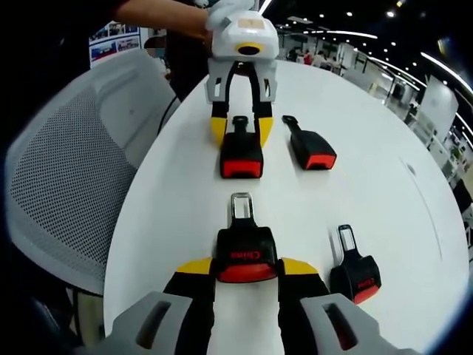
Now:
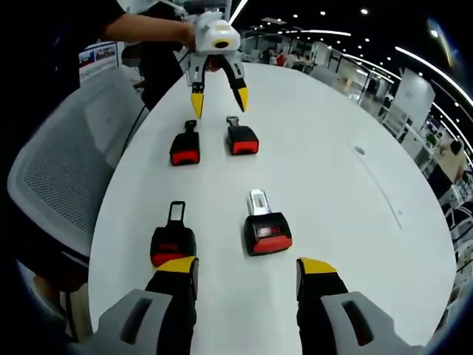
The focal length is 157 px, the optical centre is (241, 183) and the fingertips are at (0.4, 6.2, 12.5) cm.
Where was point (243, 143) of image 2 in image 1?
[320, 156]
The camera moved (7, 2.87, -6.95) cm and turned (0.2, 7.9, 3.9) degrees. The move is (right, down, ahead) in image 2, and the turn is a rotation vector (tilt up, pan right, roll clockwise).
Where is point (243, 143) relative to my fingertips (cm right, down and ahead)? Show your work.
Same point in image 1: (320, 156)
Lens distortion: too large to triangulate
Depth ~ 26.8 cm
Right of the camera ~ 0.3 cm
Down from the camera ~ -7.0 cm
Offset = (right, down, depth) - fingertips = (0.3, -7.0, 26.8) - (0.4, 6.2, 12.5) = (-0.1, -13.2, 14.3) cm
Between the fingers? no
